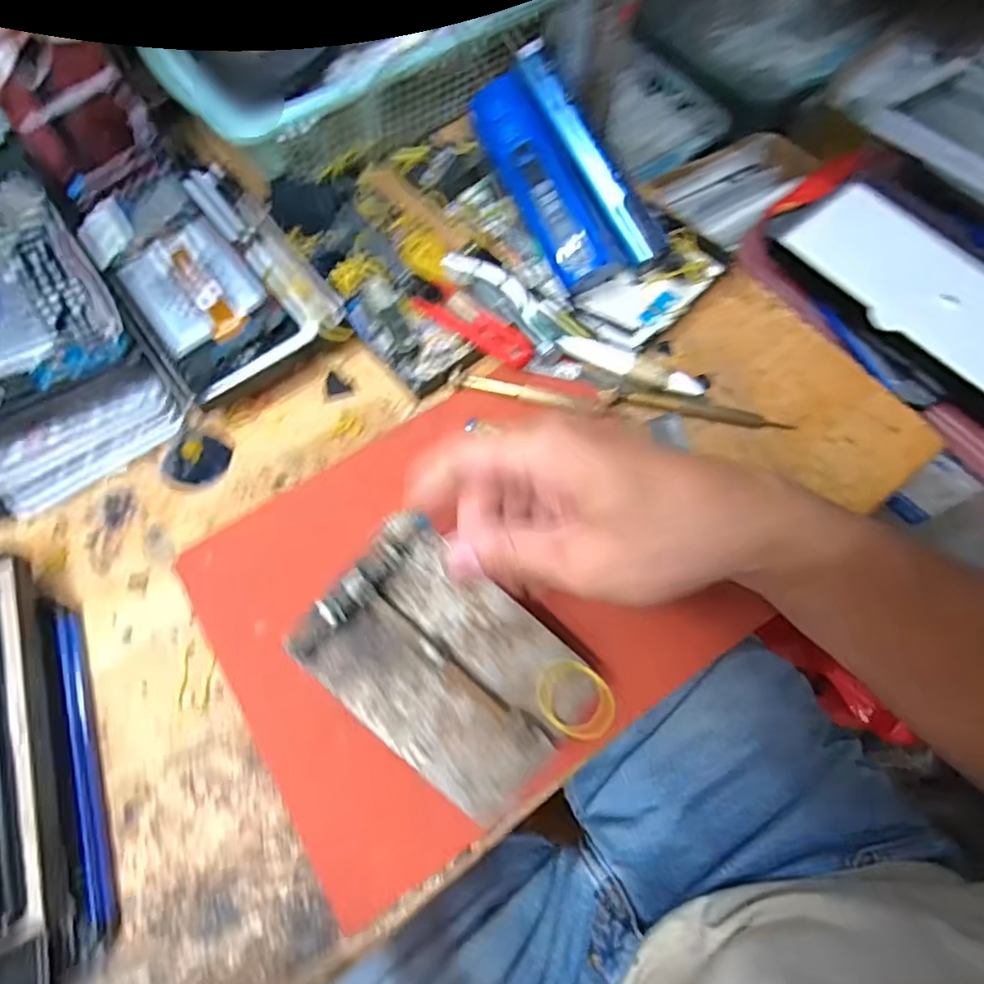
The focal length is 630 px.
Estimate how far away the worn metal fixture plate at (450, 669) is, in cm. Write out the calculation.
Opposite edges: (340, 574), (551, 760)
Actual size ≈ 12.0 cm
Size in the image = √((551 - 340)² + (760 - 574)²) = 281 px
Depth = focal length × actual size / size in the image = 630 × 12.0 / 281 = 26.9 cm
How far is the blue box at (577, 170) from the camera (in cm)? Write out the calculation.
Opposite edges: (516, 53), (654, 263)
Actual size ≈ 15.6 cm
Size in the image = √((654 - 516)² + (263 - 53)²) = 251 px
Depth = focal length × actual size / size in the image = 630 × 15.6 / 251 = 39.2 cm
